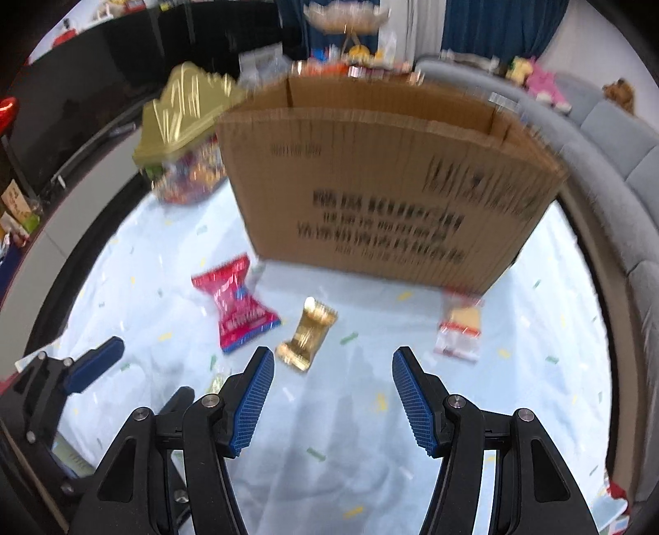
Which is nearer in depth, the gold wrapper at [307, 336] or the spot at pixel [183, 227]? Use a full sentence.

The nearer to the camera, of the gold wrapper at [307, 336] and the spot at pixel [183, 227], is the gold wrapper at [307, 336].

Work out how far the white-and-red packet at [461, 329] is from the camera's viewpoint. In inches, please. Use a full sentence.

The distance from the camera to the white-and-red packet at [461, 329] is 7.7 inches.

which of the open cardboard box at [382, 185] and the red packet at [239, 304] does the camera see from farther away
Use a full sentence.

Out of the open cardboard box at [382, 185] and the red packet at [239, 304], the one further from the camera is the red packet.

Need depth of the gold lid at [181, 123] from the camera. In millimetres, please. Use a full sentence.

The camera is separated from the gold lid at [181, 123] by 228 millimetres.

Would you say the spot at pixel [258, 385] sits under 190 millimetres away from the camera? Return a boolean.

True

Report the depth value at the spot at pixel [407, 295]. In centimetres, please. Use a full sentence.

In this image, the depth of the spot at pixel [407, 295] is roughly 22.5 centimetres.

